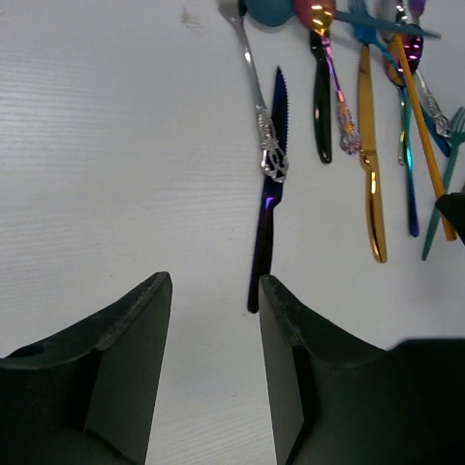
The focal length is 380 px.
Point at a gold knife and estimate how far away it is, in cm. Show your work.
Pixel: (369, 159)
Edges: (360, 55), (378, 260)
Size in pixels = √((378 − 360)² + (260 − 55)²) = 206 px
Real size ≈ 19.9 cm
Depth = focal length × real size / size in pixels = 380 × 19.9 / 206 = 36.7 cm
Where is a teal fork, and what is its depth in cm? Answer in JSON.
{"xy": [461, 123], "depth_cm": 41.3}
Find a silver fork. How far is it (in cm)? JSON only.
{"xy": [274, 165], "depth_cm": 32.3}
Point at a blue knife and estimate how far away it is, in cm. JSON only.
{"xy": [272, 189], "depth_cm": 32.8}
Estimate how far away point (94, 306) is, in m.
0.283
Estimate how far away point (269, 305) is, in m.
0.114
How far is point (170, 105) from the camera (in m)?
0.294
